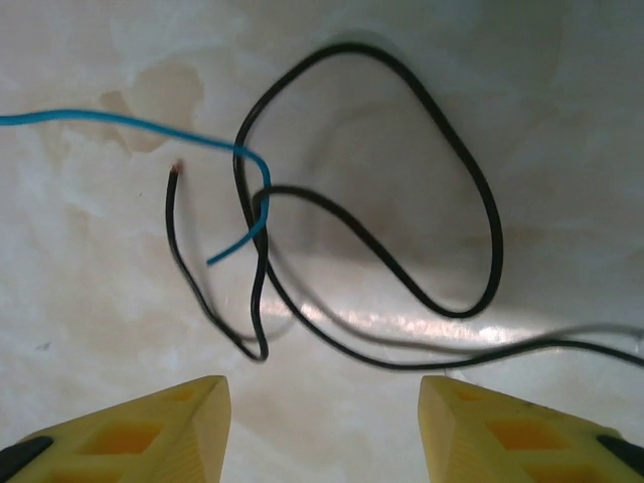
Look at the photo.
Point [575, 44] sits 9 cm from the camera.
Point [313, 366] sits 14 cm from the camera.
Point [149, 308] sits 15 cm from the camera.
Point [101, 404] sits 18 cm from the camera.
